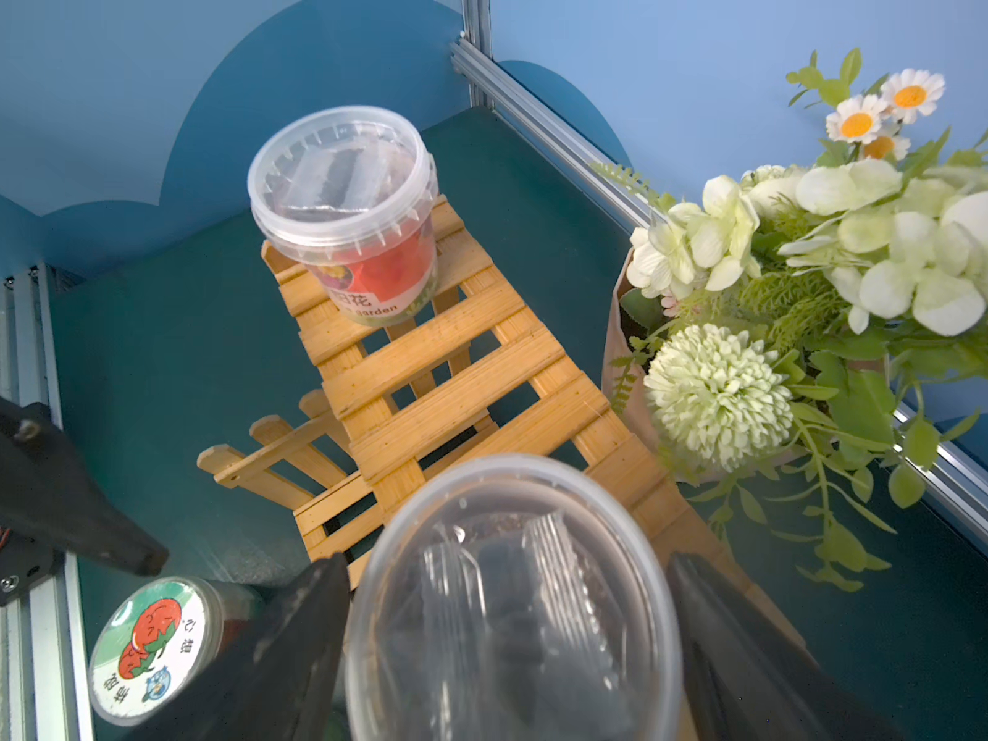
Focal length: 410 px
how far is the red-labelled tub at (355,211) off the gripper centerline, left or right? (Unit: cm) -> left by 5 centimeters
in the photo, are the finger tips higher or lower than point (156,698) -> higher
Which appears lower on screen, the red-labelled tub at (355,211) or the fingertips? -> the fingertips
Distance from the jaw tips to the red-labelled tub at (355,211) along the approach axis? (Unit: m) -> approximately 0.09 meters
